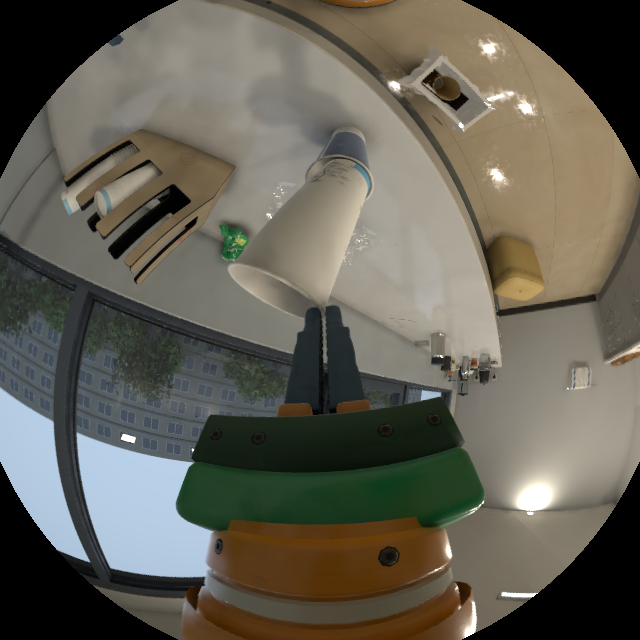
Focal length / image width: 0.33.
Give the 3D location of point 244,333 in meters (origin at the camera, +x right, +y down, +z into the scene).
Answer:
(-0.260, 0.046, 0.692)

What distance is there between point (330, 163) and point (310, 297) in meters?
0.16

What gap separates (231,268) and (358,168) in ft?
0.54

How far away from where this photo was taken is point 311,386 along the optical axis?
0.286ft

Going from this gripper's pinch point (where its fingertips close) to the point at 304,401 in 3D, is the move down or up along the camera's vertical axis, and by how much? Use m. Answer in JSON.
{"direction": "down", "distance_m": 0.035}

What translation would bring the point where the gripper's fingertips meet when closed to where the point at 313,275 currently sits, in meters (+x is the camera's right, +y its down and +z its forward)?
(-0.008, -0.027, -0.025)

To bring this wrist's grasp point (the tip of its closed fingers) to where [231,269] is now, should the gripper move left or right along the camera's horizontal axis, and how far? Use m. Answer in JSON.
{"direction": "left", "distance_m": 0.076}

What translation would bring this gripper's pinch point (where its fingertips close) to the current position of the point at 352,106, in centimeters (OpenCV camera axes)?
(5.0, -34.7, 4.8)

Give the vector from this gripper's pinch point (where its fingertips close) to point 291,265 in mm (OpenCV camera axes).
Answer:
(-22, -33, -33)

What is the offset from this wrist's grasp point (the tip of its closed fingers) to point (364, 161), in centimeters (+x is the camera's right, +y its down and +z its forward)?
(5.4, -20.2, 4.7)

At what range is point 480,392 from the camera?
2114 mm

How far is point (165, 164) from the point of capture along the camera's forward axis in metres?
0.26

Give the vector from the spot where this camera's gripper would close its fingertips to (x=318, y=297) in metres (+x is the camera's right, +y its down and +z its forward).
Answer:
(-0.004, -0.013, -0.019)

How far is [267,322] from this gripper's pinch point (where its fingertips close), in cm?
61.9

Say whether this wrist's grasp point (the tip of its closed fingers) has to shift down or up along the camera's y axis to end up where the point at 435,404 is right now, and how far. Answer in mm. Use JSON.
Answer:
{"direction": "down", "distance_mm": 30}

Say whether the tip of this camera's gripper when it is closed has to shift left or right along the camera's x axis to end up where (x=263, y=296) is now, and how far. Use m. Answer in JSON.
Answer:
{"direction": "left", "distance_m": 0.061}

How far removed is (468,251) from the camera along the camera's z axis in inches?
19.09

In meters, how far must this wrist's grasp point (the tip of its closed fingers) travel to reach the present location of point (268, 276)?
0.08

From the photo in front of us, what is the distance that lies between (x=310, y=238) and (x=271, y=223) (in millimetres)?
36

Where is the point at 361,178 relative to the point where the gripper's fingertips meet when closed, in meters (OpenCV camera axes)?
(0.040, -0.143, 0.014)
